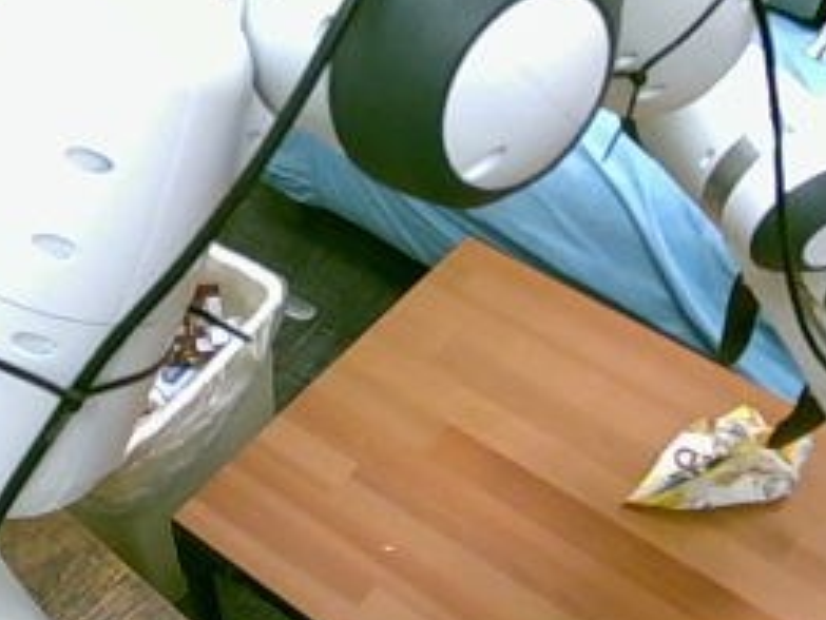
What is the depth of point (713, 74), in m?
0.551
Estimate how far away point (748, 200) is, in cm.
73.1
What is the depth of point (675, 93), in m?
0.554
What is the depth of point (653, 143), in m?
0.791
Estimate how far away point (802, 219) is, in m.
0.715
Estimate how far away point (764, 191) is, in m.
0.722
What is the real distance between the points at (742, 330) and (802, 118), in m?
0.288
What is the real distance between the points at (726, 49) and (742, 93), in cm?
22.2
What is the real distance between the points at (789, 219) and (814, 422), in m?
0.265
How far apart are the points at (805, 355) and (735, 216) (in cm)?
19.3
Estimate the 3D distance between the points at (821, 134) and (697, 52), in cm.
22.6
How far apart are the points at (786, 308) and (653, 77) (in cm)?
41.9
